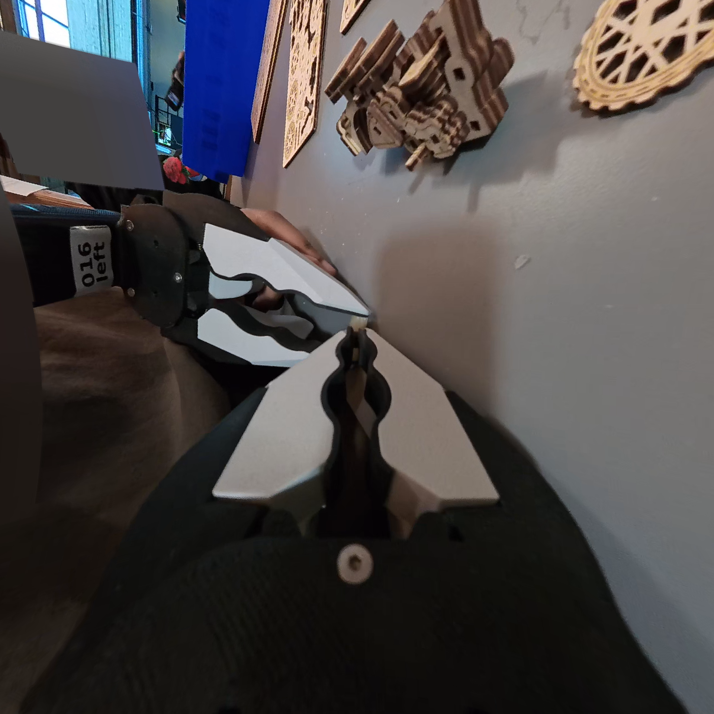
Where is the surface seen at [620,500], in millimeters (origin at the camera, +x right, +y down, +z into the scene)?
(59, 32, 67)

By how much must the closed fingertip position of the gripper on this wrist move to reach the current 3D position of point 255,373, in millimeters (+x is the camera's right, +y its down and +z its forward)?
(-82, 27, 89)

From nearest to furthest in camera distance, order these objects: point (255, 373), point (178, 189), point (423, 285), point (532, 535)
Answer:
point (532, 535)
point (423, 285)
point (255, 373)
point (178, 189)

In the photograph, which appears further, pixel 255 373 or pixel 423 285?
pixel 255 373

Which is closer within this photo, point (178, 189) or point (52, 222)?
point (52, 222)

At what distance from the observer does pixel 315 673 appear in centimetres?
3.9

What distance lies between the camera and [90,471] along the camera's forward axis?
0.175 m

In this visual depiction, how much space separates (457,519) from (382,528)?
0.096m

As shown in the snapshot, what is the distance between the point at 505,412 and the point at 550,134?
0.264 ft

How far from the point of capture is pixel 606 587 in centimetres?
5.1

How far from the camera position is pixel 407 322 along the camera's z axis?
13.5cm

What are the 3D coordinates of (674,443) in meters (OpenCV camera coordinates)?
(0.064, 0.017, 0.060)

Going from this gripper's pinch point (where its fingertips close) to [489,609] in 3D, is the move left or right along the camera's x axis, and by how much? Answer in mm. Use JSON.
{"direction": "right", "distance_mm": 20}

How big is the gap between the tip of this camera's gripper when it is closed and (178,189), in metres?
1.052

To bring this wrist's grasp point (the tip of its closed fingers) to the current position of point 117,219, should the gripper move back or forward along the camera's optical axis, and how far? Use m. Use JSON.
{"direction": "forward", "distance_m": 0.032}

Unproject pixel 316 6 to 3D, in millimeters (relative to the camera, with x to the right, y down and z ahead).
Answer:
(-33, -286, 245)

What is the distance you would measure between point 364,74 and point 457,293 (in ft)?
0.266

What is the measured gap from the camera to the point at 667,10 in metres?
0.064

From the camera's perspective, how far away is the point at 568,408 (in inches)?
3.04

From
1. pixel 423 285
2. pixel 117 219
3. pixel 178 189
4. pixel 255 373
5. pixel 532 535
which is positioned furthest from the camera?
pixel 178 189

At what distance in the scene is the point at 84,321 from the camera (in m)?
0.257

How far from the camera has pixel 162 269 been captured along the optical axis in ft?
0.586

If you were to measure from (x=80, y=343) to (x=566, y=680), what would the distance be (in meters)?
0.320

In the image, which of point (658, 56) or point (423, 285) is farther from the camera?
point (423, 285)

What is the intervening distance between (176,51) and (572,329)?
735.2 centimetres

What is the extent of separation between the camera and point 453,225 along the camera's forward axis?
11.4cm

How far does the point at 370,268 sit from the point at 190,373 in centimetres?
13.9
